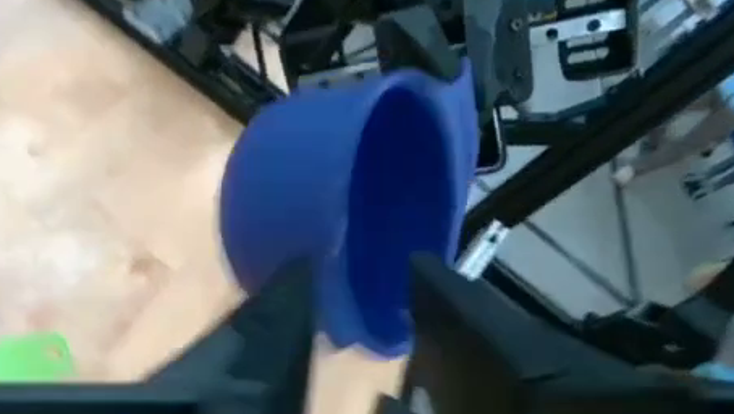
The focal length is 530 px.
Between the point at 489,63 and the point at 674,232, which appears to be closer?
the point at 489,63

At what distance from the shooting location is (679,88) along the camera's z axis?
17.39 inches

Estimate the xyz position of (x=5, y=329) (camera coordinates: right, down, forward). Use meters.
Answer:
(-0.239, 0.081, 0.324)

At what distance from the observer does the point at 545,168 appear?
520 millimetres

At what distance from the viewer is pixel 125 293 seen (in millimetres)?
388

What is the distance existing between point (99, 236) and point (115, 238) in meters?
0.013

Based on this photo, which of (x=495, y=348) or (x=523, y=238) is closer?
(x=495, y=348)

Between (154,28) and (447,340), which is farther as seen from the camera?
(154,28)

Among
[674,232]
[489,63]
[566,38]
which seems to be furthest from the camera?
[674,232]

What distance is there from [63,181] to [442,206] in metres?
0.352

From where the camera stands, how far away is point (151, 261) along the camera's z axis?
1.364ft

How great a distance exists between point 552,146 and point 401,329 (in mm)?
397

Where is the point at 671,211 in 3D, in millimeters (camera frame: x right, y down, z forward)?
(2141, 25, 3906)

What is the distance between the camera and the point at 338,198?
0.127m

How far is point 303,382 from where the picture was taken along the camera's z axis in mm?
85

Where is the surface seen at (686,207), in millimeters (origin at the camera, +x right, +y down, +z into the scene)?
(2362, 2, 4120)

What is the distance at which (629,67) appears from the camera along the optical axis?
0.283 metres

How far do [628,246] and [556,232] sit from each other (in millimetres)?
675

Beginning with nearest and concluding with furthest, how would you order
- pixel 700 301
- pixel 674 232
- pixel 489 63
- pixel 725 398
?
pixel 725 398 < pixel 489 63 < pixel 700 301 < pixel 674 232

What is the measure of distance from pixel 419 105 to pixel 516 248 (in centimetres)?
233.8

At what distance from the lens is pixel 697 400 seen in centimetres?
3.9

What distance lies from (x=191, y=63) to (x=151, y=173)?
0.151 meters

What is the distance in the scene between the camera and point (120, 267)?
0.397 m
